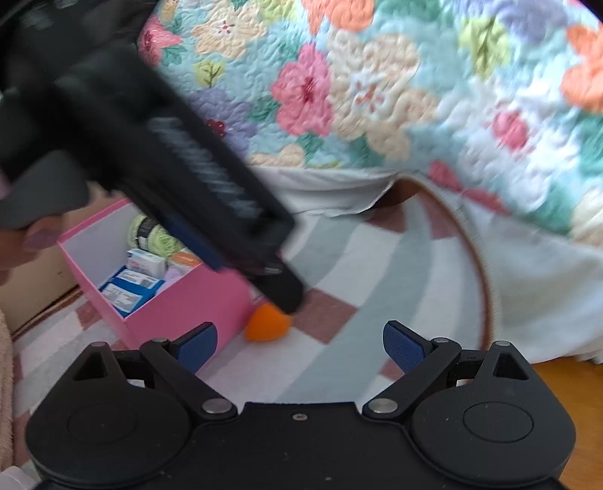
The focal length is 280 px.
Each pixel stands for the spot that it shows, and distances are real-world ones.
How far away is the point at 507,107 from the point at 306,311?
32.1 centimetres

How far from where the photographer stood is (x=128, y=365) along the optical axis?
73mm

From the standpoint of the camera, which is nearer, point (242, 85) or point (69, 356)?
point (69, 356)

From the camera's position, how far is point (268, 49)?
380 millimetres

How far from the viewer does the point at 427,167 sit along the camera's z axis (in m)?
0.278

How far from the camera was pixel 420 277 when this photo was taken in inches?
13.42

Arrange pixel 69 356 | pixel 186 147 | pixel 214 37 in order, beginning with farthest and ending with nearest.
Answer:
1. pixel 214 37
2. pixel 69 356
3. pixel 186 147

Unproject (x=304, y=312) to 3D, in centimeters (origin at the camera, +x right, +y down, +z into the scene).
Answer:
(0.6, 6.1, 33.4)

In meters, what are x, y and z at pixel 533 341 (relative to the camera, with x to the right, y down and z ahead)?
(0.266, 0.091, 0.227)

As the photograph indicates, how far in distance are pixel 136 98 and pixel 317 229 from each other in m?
0.393

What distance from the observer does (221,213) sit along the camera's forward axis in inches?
2.79

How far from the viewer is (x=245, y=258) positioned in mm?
84

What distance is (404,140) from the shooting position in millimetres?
274

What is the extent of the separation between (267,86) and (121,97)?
1.450 ft

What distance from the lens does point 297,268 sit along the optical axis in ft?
1.318

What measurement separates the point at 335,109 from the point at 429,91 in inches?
5.50

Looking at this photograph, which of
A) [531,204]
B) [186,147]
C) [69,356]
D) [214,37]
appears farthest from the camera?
[214,37]

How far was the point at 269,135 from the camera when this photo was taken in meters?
0.435

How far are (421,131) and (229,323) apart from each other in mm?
283

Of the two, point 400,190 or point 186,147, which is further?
point 400,190

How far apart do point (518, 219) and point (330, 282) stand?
24.6 centimetres

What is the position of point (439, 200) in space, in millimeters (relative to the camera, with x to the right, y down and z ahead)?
(158, -68, 283)

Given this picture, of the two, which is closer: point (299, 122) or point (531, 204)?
point (531, 204)
